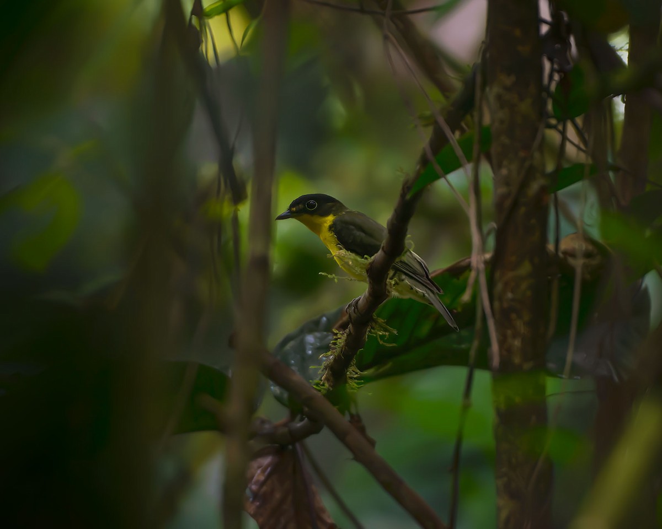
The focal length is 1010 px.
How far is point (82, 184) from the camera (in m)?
0.768
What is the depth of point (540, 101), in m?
0.609
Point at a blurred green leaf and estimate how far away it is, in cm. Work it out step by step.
Location: (420, 330)
Endpoints: (280, 357), (592, 298)
Span in pixels = sqrt((592 - 280)**2 + (357 - 298)**2) = 318 px
Actual span ~ 23.3 cm
Depth = focal length * actual span / span in pixels = 1010 * 23.3 / 318 = 74.0 cm
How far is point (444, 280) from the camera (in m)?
0.755
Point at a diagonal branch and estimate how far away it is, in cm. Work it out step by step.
Location: (393, 242)
Endpoints: (330, 388), (473, 70)
Span in pixels = sqrt((473 - 330)**2 + (388 - 70)**2) = 349 px
Actual span ~ 21.2 cm
Depth = focal length * actual span / span in pixels = 1010 * 21.2 / 349 = 61.4 cm
